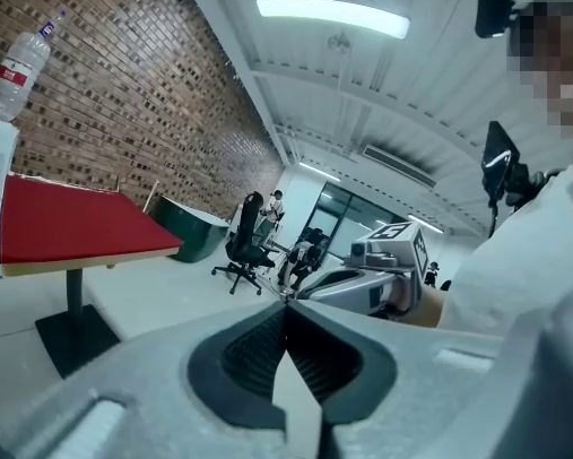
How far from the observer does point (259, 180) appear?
409.1 cm

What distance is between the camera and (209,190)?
2.558m

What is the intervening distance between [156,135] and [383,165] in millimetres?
3168

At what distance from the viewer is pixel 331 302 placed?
5.39 inches

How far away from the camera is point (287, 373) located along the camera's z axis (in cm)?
111.4

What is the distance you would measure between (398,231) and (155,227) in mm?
848

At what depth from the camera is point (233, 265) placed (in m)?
2.292

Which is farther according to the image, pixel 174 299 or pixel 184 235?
pixel 184 235

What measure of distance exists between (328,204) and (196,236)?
3.467 m

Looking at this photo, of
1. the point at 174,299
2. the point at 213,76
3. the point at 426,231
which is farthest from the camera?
the point at 426,231

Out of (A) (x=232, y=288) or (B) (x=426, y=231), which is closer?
(A) (x=232, y=288)

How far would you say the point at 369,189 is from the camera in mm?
4193

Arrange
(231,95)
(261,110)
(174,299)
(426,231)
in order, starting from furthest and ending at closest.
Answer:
(426,231), (261,110), (231,95), (174,299)

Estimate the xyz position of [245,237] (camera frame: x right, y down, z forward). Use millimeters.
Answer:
(-450, 96, 1863)

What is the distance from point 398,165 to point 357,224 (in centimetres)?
215.1

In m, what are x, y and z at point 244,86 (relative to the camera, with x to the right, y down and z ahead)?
(-0.613, -2.067, 1.969)

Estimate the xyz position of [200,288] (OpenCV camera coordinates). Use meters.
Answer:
(-0.887, 0.625, 1.628)

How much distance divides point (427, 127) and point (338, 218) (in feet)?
10.110

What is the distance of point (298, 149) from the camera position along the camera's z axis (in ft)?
13.511

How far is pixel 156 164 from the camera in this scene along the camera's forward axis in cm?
148.4

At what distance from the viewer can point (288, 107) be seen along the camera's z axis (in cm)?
279.5

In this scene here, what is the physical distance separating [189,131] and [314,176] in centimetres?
344.7

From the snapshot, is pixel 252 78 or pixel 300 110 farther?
pixel 300 110
